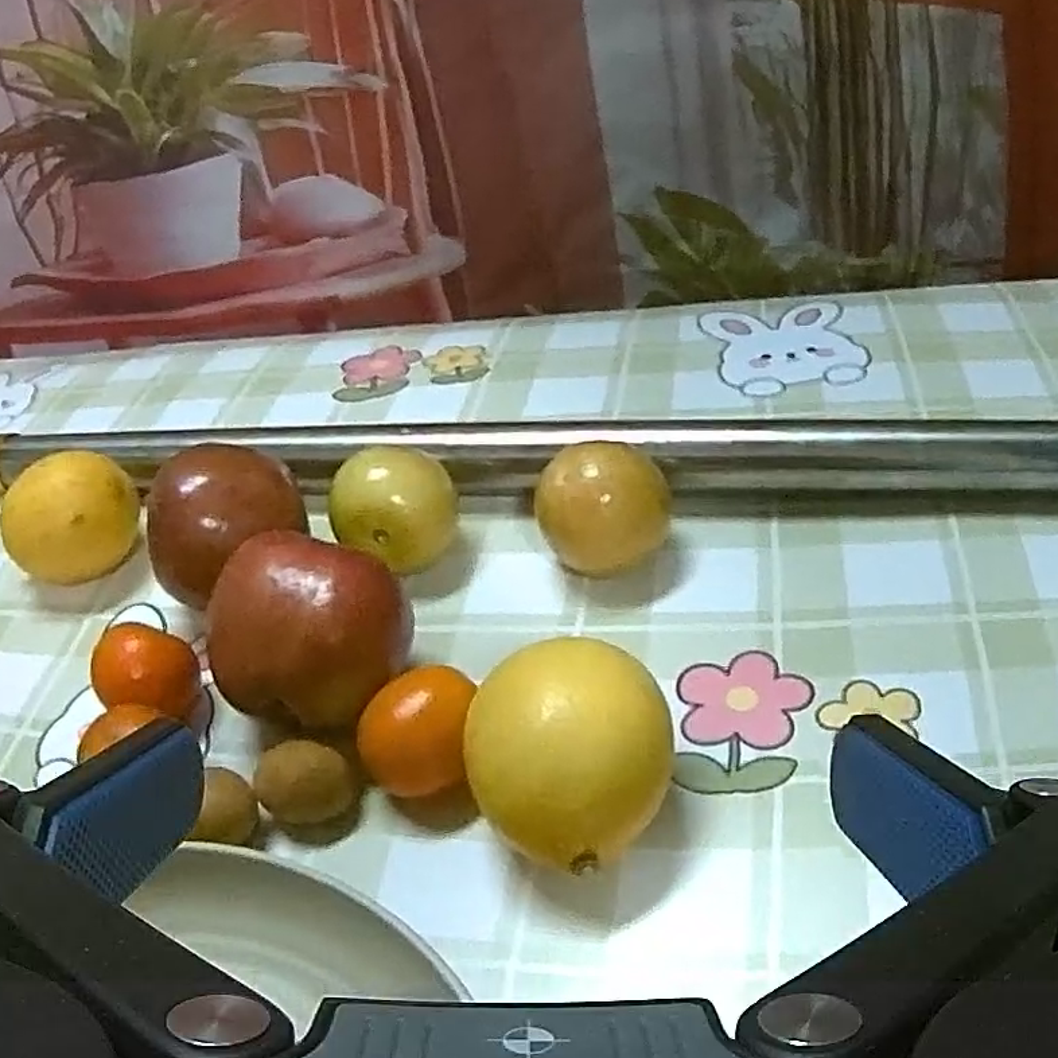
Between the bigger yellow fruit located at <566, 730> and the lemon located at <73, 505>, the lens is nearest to the bigger yellow fruit.
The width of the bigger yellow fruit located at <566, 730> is 2 inches.
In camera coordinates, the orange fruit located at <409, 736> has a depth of 11 inches.
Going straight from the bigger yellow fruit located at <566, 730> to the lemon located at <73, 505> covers 9 inches.
